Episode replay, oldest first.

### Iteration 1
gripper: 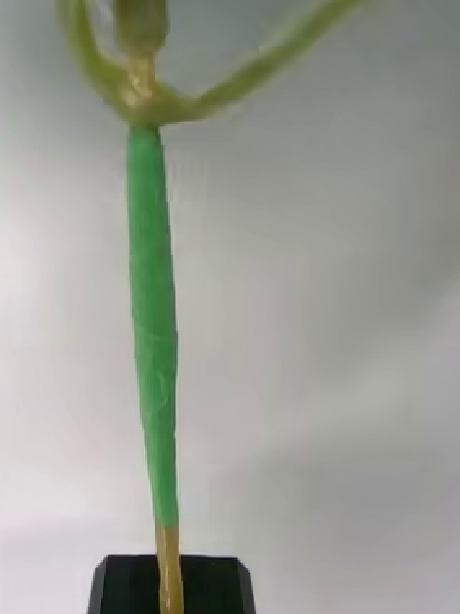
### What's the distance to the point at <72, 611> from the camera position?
About 191 millimeters.

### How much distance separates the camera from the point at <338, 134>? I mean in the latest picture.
136 millimeters from the camera.


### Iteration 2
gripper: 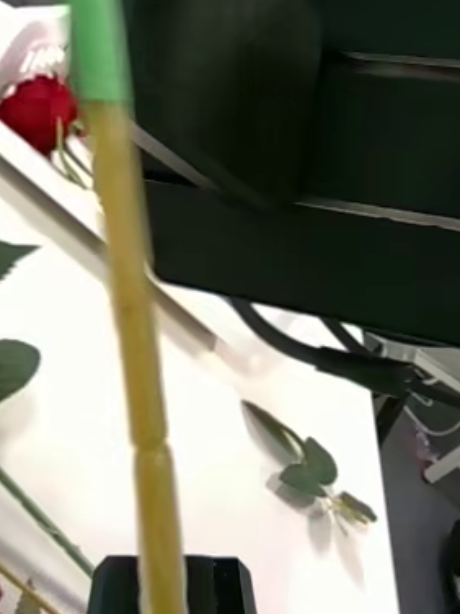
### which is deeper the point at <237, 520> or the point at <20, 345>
The farther one is the point at <237, 520>.

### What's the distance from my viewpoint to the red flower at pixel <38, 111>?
That's 538 millimeters.

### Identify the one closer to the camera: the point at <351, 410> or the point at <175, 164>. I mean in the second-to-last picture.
Pretty sure it's the point at <175, 164>.

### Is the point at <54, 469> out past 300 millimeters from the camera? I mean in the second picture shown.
Yes.

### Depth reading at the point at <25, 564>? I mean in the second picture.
That's 327 millimeters.

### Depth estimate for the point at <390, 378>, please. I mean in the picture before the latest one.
It's about 159 millimeters away.

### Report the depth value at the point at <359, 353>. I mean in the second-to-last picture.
It's about 156 millimeters away.

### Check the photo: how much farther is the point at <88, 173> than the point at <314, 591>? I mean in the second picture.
I'd say 119 millimeters.

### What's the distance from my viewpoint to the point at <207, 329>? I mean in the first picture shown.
About 154 millimeters.

